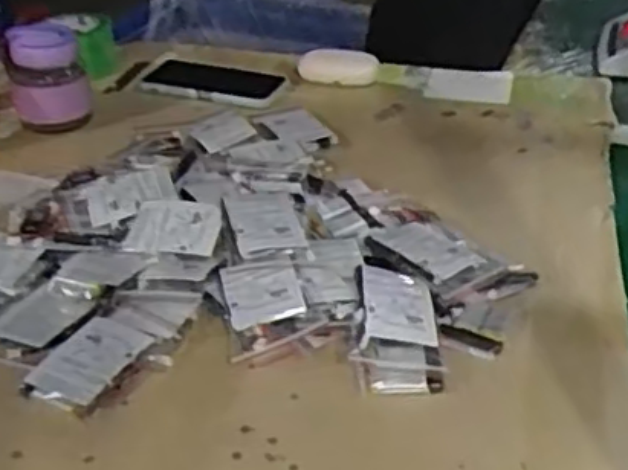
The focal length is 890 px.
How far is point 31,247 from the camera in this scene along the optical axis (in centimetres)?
73.3

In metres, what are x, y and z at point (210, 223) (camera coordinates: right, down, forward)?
(-0.083, -0.009, 0.716)

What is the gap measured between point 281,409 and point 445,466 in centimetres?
12.2

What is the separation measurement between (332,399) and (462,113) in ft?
1.634

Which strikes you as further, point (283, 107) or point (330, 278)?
point (283, 107)

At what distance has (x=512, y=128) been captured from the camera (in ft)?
3.190

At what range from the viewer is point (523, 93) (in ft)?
3.408

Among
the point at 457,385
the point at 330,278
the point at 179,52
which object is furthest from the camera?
the point at 179,52

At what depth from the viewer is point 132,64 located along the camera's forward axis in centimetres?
116.6

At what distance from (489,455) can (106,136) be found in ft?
2.031

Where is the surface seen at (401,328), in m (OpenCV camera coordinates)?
(0.062, 0.067, 0.628)

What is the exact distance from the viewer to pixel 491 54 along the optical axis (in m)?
1.380

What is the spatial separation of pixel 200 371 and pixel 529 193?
38.1cm

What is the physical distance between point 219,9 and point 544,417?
236.5cm

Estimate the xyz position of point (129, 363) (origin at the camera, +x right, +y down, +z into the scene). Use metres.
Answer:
(-0.128, 0.090, 0.629)

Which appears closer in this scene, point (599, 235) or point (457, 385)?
point (457, 385)

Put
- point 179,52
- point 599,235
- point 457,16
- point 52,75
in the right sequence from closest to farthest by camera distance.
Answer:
point 599,235
point 52,75
point 179,52
point 457,16

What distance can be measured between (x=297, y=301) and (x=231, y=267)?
2.58 inches

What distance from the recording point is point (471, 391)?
602mm

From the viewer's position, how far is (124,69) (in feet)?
3.757

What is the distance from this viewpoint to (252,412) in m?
0.599

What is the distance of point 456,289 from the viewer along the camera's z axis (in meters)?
0.671
